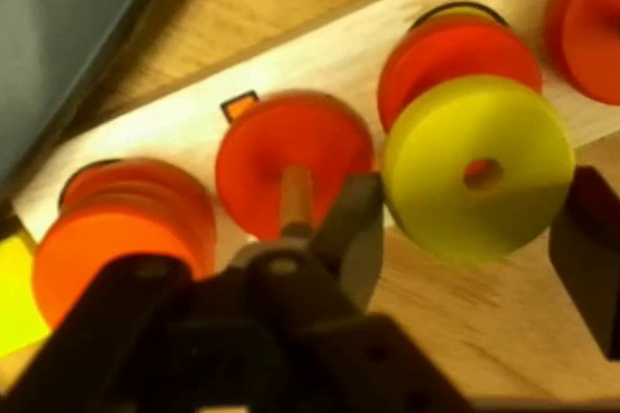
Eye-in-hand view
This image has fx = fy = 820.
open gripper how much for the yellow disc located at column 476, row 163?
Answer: About 35 millimeters.
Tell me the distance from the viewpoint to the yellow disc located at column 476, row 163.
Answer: About 157 millimeters.
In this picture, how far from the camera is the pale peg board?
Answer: About 190 millimeters.
